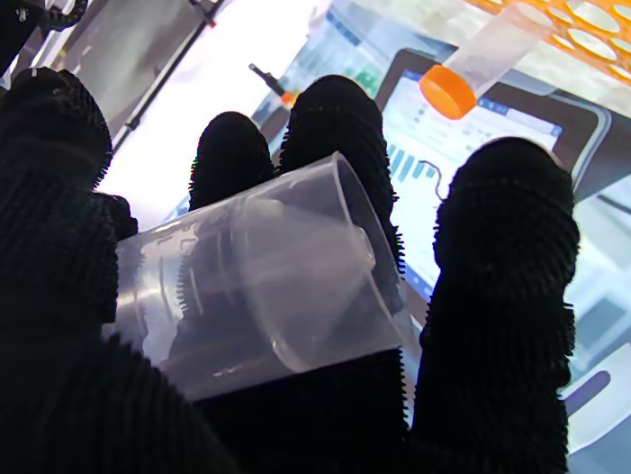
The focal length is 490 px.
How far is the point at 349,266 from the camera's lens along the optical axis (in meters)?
0.105

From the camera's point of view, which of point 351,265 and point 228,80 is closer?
point 351,265

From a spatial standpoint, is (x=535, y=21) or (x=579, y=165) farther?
(x=579, y=165)

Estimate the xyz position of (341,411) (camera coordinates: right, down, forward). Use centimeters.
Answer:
(0.5, 3.6, 10.8)

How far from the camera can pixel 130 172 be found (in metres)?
1.336

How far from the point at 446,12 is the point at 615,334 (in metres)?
0.416

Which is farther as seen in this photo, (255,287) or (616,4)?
(616,4)

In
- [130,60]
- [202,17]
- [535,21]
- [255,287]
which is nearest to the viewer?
[255,287]

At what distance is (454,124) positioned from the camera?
0.840m

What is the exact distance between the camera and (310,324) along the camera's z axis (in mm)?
103

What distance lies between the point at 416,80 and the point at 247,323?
34.83 inches

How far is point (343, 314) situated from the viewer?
0.105 metres

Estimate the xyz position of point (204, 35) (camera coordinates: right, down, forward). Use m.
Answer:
(-0.318, -0.579, 1.348)

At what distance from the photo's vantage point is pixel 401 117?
35.67 inches

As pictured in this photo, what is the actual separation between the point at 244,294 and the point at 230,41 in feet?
4.203

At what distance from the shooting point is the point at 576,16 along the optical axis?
0.927 ft

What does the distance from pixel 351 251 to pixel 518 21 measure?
0.265 m

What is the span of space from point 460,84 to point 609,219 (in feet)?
1.497

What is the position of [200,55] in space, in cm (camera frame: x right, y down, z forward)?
(-32.5, -51.2, 132.4)

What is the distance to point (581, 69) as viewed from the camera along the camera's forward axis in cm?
51.1

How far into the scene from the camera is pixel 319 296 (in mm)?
103

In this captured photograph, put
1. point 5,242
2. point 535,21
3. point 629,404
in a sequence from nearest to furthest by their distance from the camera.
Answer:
point 5,242
point 535,21
point 629,404
